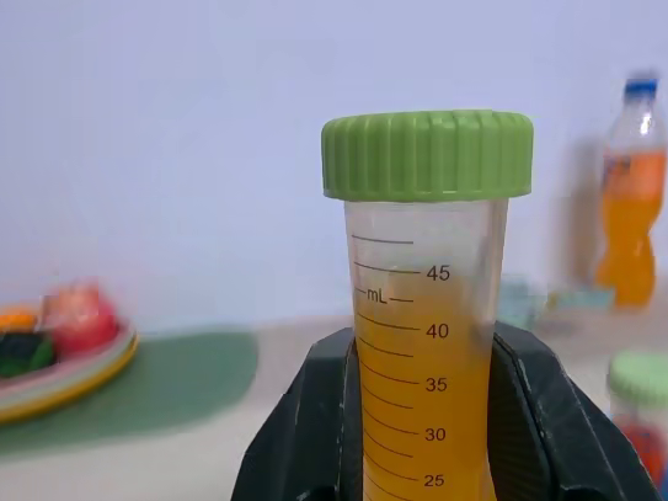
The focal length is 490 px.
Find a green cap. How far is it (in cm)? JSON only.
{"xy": [425, 156], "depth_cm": 6.9}
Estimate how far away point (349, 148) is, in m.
0.073
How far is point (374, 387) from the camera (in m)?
0.088
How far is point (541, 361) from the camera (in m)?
0.078
